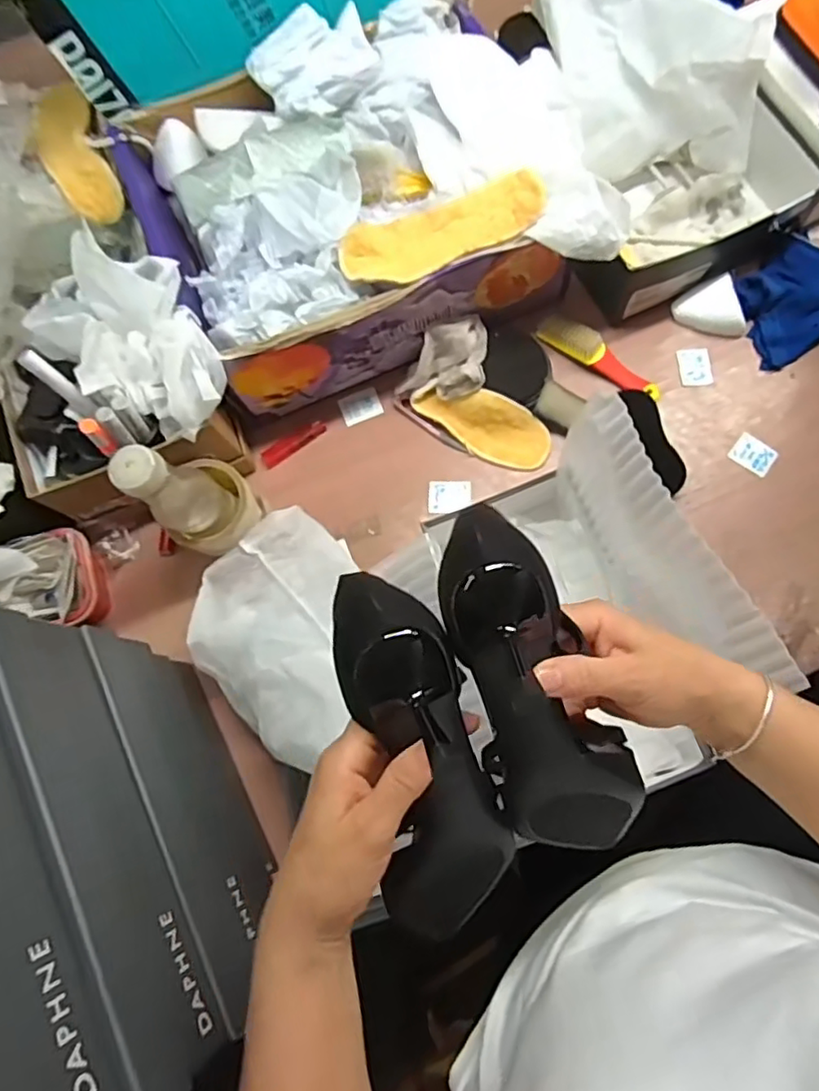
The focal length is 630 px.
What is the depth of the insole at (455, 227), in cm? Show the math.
Edge pixels: (340, 269), (546, 199)
Real span ~ 20.5 cm
Apparent span = sqrt((546 - 340)**2 + (269 - 199)**2) = 218 px
Distance = focal length * real span / apparent span = 630 * 20.5 / 218 = 59.2 cm
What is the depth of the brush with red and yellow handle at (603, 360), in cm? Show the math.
Edge pixels: (538, 323), (661, 394)
Real span ~ 16.1 cm
Apparent span = sqrt((661 - 538)**2 + (394 - 323)**2) = 142 px
Distance = focal length * real span / apparent span = 630 * 16.1 / 142 = 71.4 cm
